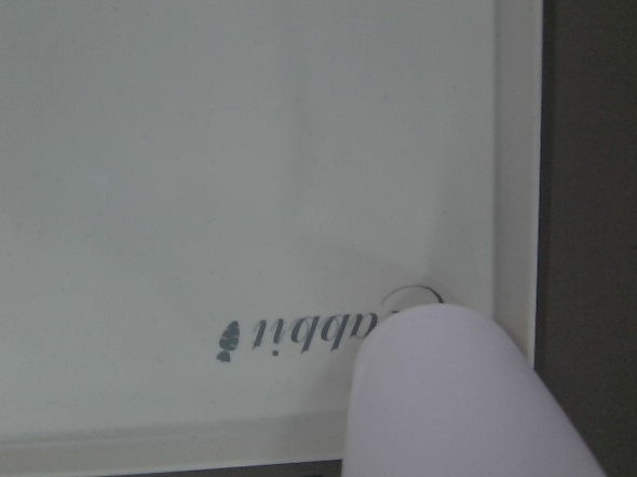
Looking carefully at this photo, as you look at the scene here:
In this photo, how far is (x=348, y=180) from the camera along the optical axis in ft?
0.597

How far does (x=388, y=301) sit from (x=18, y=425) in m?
0.153

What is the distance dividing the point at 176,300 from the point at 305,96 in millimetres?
89

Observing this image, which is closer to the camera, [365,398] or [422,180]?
[365,398]

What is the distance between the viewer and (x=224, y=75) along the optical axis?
17.4 centimetres

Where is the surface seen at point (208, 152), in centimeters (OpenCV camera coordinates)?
(-3.9, -3.1, 17.9)

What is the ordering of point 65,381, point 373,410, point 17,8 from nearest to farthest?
point 373,410 < point 17,8 < point 65,381

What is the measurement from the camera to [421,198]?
18.3cm

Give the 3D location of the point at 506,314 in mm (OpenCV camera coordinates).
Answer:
(72, 29, 192)

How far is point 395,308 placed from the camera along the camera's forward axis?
0.192 meters

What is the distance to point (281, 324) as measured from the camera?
0.629 ft

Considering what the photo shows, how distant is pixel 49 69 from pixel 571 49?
7.24 inches

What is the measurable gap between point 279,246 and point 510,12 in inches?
4.51

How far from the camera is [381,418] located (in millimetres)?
136

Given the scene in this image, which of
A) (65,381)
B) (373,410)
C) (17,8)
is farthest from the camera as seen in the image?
(65,381)

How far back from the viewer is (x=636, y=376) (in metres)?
0.205

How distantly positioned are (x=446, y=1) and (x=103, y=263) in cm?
15.3

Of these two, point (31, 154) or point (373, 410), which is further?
point (31, 154)

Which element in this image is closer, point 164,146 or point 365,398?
point 365,398

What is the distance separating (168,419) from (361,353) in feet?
0.270

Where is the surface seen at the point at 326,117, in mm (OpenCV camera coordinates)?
(3, -43, 177)

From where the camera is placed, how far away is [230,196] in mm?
182

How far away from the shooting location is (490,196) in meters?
0.182
